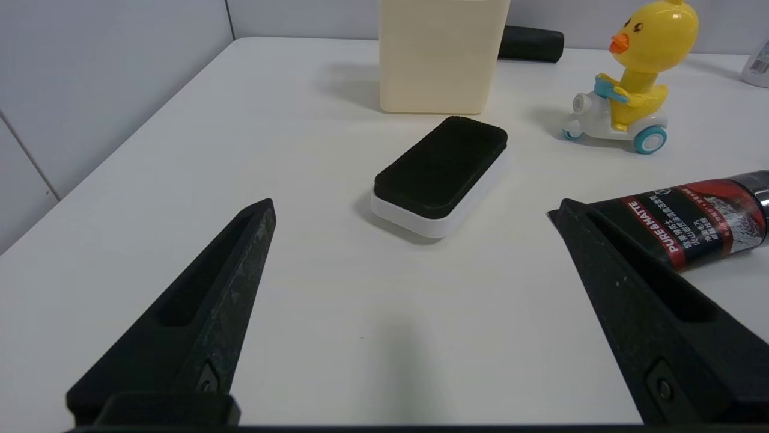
(1) Is the eraser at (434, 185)'s pixel column index in the image higher than the duck's?
Solution: no
(2) In a left-to-right scan of the image, is the duck met after or before the midpoint?
Solution: after
